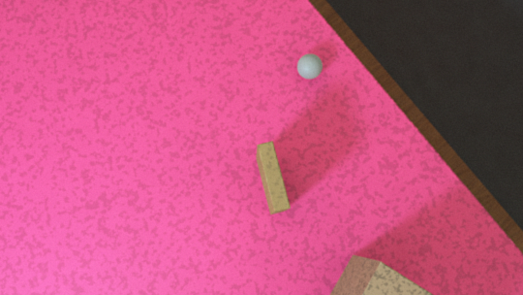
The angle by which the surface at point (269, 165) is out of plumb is 89 deg.
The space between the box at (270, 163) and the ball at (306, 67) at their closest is 3.3 in.
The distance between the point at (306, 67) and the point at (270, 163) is 4.8 in.
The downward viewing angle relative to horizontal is 80 deg.
